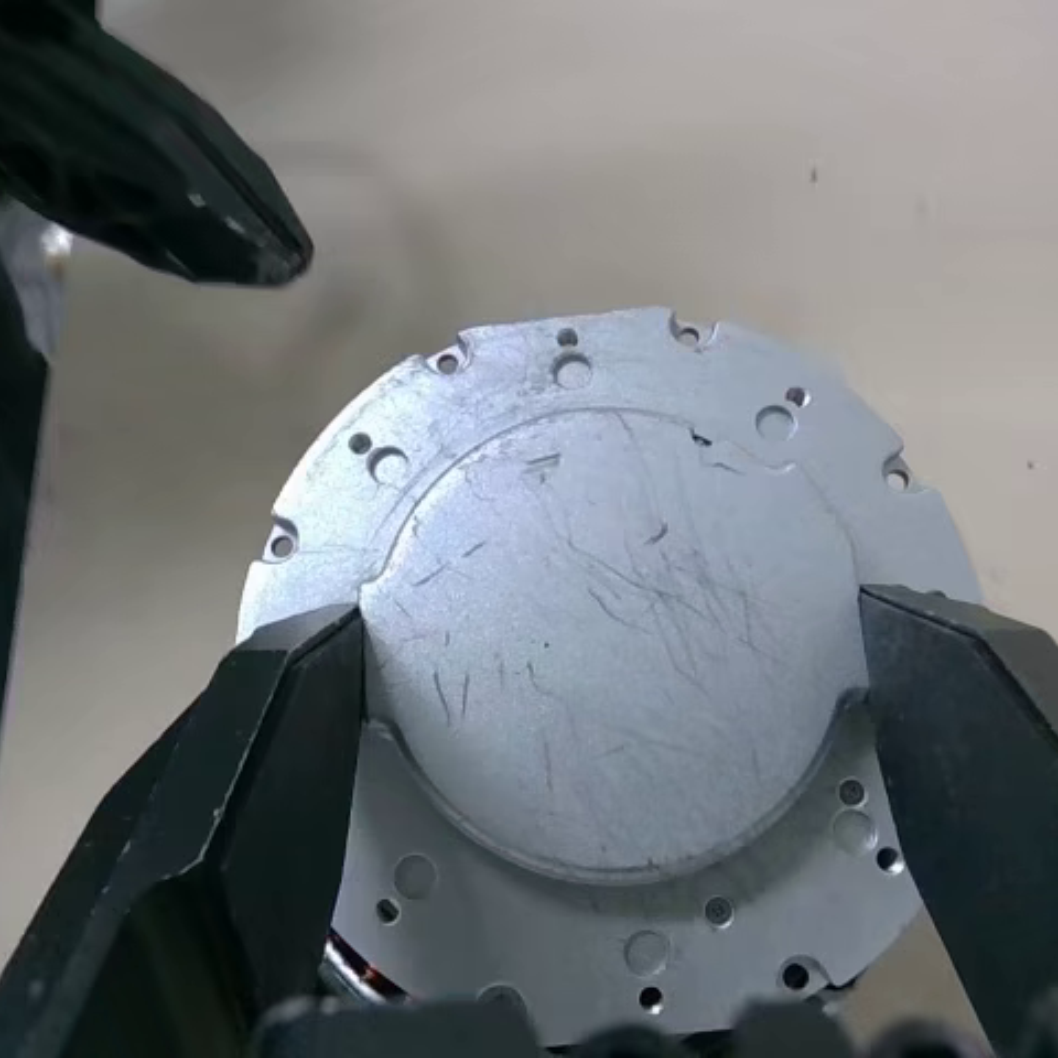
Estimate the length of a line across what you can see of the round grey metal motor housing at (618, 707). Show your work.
Physical size: about 7.9 cm
Edges: (575, 319), (654, 1017)
Size in pixels = sqrt((654 - 575)^2 + (1017 - 319)^2) = 702 px
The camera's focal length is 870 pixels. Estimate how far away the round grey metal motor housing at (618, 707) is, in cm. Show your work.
Distance from the camera = focal length * physical size / size in pixels = 870 * 7.9 / 702 = 9.8 cm
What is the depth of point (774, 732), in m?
0.09
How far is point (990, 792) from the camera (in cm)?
7.3
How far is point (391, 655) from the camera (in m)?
0.10
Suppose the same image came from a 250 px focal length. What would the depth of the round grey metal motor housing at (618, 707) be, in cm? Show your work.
Distance from the camera = focal length * physical size / size in pixels = 250 * 7.9 / 702 = 2.8 cm
